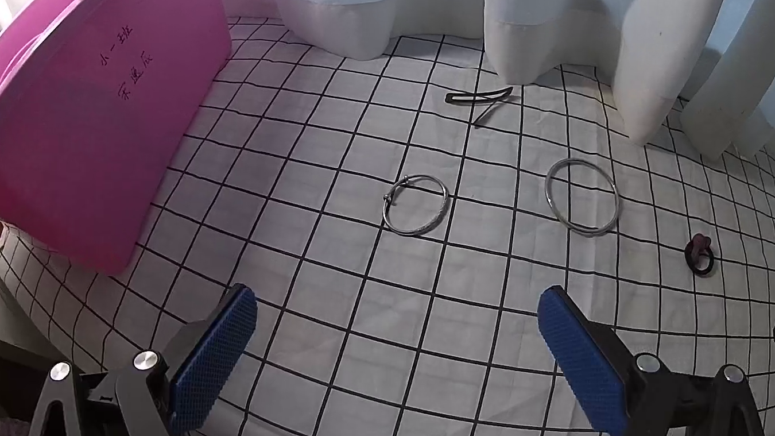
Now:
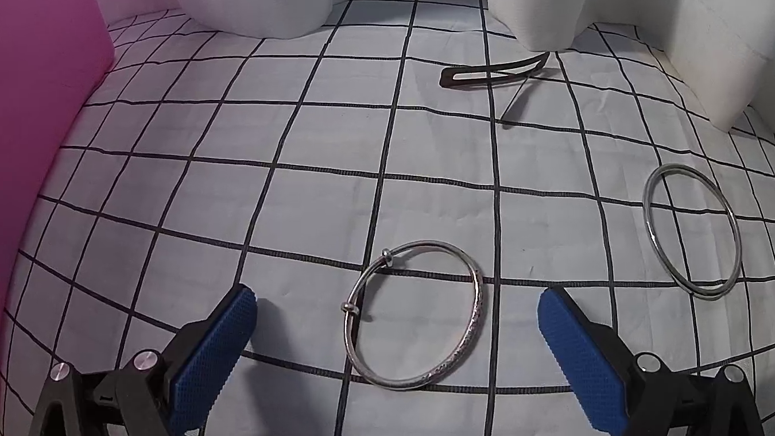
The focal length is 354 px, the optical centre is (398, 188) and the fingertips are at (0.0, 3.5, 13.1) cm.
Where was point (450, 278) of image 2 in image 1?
[433, 192]
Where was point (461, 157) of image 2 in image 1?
[448, 140]
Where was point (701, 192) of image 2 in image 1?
[596, 178]
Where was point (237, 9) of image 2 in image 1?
[332, 40]
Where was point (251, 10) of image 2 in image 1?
[341, 41]
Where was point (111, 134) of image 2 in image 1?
[244, 103]
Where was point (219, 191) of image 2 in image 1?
[322, 143]
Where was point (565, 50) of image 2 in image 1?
[529, 84]
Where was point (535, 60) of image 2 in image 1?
[503, 91]
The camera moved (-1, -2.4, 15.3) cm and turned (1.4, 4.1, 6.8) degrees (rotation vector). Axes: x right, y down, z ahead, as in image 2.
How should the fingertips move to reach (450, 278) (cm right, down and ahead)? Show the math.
Match in image 1: (433, 192)
Lens distortion: small
Without the rotation = (433, 192) rotated by (-1.4, -4.1, -6.8) degrees = (408, 198)
Disparity in y = 198 - 278 = -80 px
Pixels from centre = 198 - 188 = 10 px
Depth = (focal length * move down - pixels from centre * move ahead) / disparity = (354 * (-2.4) - 10 * 15.3) / (-80) = (-849.6 - 153) / (-80) = -1002.6 / (-80) = 12.5 cm
Right of the camera = (x - centre x) * depth / focal length = (450 - 398) * 12.5 / 354 = 1.8 cm
Down from the camera = (y - centre y) * depth / focal length = (278 - 188) * 12.5 / 354 = 3.2 cm
From the fingertips = (right, down, depth) - fingertips = (1.8, 3.2, 12.5) - (0.0, 3.5, 13.1) = (1.8, -0.3, -0.6) cm
Between the fingers? yes
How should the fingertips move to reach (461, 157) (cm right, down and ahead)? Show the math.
Match in image 1: (448, 140)
Lens distortion: small
Without the rotation = (448, 140) rotated by (-1.4, -4.1, -6.8) degrees = (417, 145)
Disparity in x = 417 - 461 = -44 px
Pixels from centre = 417 - 398 = 19 px
Depth = (focal length * move right - pixels from centre * move ahead) / disparity = (354 * (-1) - 19 * 15.3) / (-44) = (-354 - 290.7) / (-44) = -644.7 / (-44) = 14.7 cm
Right of the camera = (x - centre x) * depth / focal length = (461 - 398) * 14.7 / 354 = 2.6 cm
Down from the camera = (y - centre y) * depth / focal length = (157 - 188) * 14.7 / 354 = -1.3 cm
From the fingertips = (right, down, depth) - fingertips = (2.6, -1.3, 14.7) - (0.0, 3.5, 13.1) = (2.6, -4.8, 1.6) cm
Between the fingers? no
